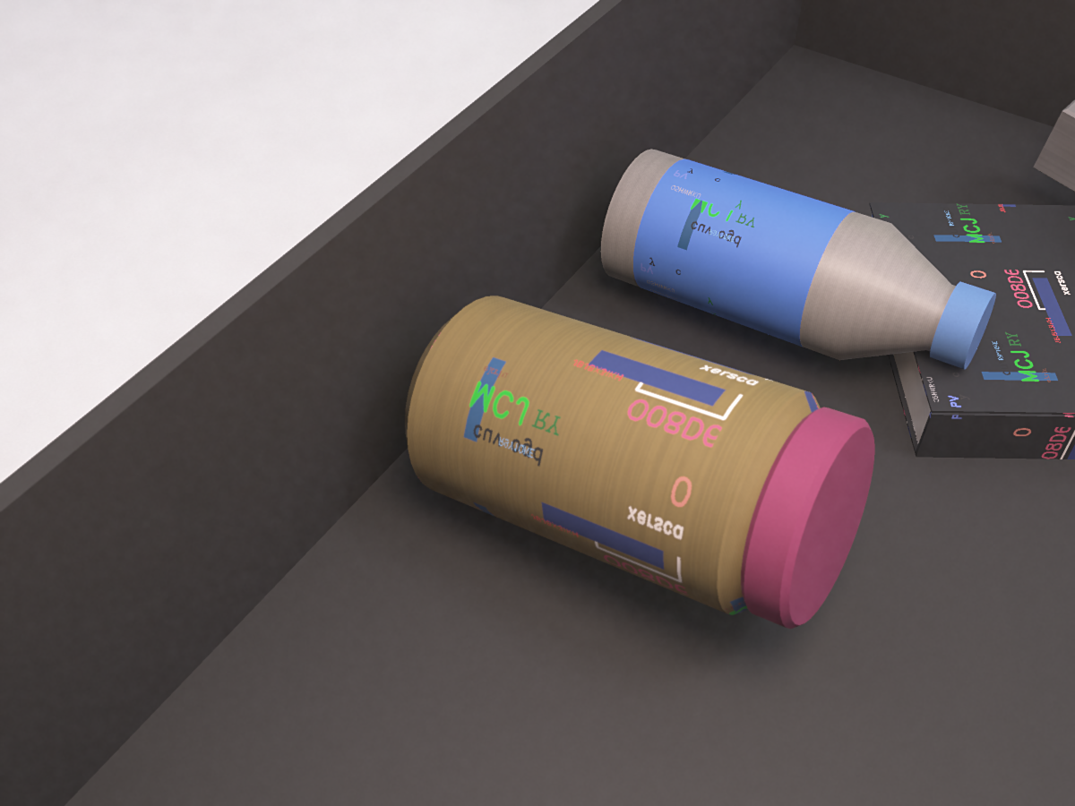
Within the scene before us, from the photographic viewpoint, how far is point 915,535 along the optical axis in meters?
0.43

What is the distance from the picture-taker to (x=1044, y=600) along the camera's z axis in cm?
40.7

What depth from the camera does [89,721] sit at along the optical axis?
1.136ft

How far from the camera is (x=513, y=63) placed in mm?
645

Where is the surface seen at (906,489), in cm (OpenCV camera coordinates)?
(13.6, 3.2, 44.0)

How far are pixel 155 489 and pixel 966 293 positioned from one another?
0.29 m

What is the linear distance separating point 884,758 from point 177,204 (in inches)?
15.41

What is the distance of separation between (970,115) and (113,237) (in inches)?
16.81

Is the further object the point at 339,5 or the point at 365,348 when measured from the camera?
the point at 339,5

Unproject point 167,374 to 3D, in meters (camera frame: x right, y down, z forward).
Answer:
(-0.097, -0.007, 0.313)

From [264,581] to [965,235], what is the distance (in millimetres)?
320

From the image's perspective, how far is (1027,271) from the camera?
48.8 cm

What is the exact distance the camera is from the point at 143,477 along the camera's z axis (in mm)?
322

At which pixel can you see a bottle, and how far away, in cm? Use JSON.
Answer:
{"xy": [785, 264], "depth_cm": 44.3}

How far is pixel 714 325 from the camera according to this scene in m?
0.50

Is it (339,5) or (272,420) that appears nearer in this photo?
(272,420)

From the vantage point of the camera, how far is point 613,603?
0.40m

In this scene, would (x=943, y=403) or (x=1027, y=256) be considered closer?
(x=943, y=403)
